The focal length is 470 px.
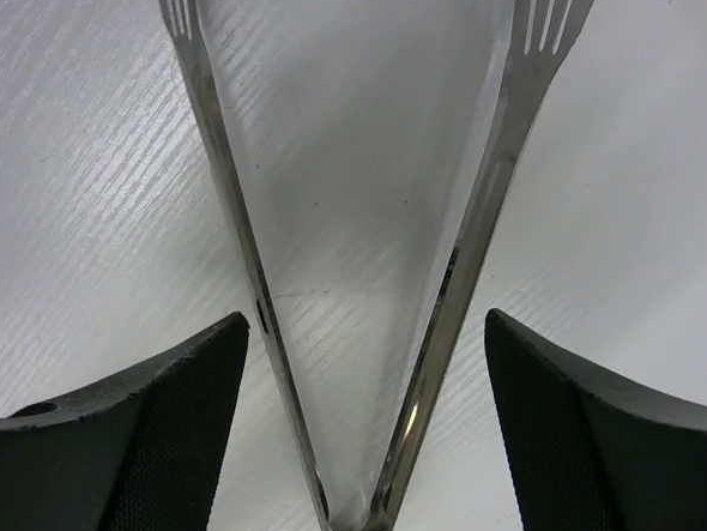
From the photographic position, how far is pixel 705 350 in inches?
8.25

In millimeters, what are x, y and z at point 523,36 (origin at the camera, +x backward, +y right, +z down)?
(-151, 56, -75)

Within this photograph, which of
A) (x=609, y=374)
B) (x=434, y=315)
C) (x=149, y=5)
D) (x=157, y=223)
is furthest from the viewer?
(x=434, y=315)

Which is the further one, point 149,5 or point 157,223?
point 157,223

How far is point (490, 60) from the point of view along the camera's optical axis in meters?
0.152

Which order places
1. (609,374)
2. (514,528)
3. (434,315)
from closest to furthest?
(609,374)
(434,315)
(514,528)

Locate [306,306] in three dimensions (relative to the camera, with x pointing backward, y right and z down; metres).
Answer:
(-0.174, -0.017, 0.015)

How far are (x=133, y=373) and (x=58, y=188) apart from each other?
0.085 m

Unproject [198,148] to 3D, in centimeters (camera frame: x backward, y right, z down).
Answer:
(-15.0, -4.9, -3.7)

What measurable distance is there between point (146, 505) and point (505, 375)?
3.47 inches

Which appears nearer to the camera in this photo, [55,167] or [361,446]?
[55,167]

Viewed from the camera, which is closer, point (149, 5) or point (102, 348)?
point (149, 5)

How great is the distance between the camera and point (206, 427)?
0.370 ft

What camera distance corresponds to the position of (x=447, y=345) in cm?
18.9

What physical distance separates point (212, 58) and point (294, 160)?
39 millimetres

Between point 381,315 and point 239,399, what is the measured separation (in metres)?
0.065

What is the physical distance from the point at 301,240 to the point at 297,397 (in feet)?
0.215

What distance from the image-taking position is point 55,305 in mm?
161

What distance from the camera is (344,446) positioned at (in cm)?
20.0

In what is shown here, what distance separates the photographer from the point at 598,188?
0.174 metres

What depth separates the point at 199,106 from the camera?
14.6cm

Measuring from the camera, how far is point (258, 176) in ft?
0.511

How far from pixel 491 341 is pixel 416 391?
66 millimetres
